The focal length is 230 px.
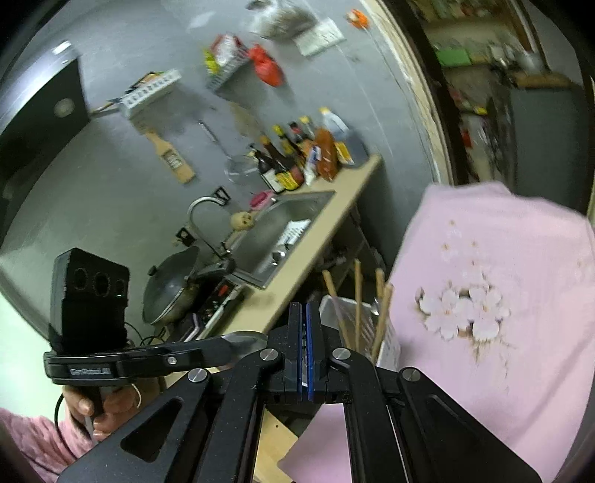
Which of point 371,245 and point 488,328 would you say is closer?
point 488,328

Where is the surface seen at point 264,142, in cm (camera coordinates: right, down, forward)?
(-13.6, -42.9, 82.4)

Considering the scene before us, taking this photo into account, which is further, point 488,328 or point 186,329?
point 186,329

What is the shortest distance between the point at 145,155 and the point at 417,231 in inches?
37.09

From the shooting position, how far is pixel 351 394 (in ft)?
0.187

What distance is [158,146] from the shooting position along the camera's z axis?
71.1 cm

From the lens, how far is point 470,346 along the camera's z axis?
0.258m

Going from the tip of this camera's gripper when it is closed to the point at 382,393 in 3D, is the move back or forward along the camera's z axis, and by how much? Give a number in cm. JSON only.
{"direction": "back", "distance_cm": 7.4}

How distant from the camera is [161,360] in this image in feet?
0.356

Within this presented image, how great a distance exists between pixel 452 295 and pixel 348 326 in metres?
0.212

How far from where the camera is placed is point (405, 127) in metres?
0.632

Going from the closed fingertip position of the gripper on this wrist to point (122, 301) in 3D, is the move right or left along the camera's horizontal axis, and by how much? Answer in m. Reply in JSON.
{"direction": "left", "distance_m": 0.168}

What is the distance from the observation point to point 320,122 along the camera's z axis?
0.811m

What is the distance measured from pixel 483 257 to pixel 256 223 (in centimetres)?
82.5

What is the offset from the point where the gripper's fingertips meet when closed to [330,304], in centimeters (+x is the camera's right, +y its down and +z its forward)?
(3.8, 3.1, 15.1)

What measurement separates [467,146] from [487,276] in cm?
137.6

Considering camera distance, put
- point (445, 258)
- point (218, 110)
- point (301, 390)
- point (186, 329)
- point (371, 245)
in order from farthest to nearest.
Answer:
1. point (371, 245)
2. point (218, 110)
3. point (186, 329)
4. point (445, 258)
5. point (301, 390)

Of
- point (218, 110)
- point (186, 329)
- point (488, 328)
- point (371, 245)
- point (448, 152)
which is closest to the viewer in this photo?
point (488, 328)

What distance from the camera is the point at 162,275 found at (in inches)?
23.46

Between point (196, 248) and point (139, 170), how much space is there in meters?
0.412

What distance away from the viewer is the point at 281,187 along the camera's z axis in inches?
37.99

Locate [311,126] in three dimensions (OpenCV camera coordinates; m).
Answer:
(0.053, -0.509, 0.841)

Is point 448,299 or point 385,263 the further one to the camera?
point 385,263

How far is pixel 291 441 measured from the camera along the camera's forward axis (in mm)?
517

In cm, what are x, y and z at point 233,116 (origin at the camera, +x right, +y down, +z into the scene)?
(-30.5, -62.9, 90.7)

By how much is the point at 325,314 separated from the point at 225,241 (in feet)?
2.609

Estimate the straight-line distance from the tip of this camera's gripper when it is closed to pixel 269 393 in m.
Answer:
0.070
